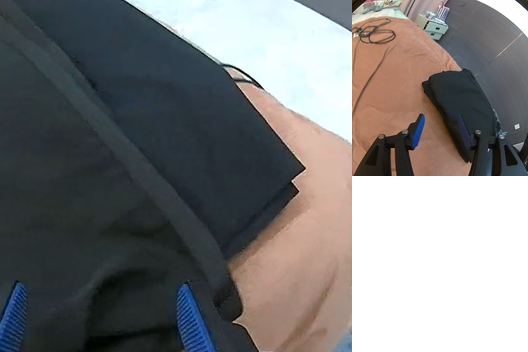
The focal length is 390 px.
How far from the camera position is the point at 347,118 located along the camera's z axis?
96.4 centimetres

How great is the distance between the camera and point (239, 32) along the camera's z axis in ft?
3.901

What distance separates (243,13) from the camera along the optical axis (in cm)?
125.3

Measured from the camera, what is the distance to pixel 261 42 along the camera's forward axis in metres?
1.156

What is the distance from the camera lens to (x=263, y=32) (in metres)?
1.186

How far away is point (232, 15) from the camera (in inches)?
49.00

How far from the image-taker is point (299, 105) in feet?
3.275
